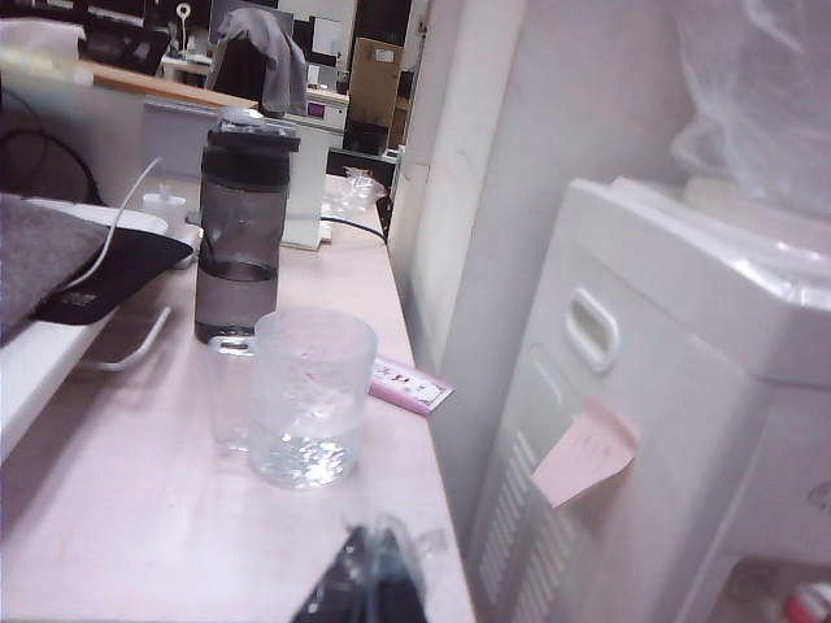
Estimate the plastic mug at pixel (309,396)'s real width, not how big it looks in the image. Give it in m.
approx. 0.07 m
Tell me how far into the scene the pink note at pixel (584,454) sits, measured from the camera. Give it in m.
approx. 0.41 m
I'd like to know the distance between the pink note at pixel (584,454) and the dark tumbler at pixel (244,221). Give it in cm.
approx. 34 cm
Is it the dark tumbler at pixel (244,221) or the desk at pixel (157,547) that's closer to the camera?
the desk
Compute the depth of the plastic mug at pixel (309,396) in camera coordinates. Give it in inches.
approx. 15 in
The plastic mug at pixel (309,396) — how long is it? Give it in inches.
approx. 5 in
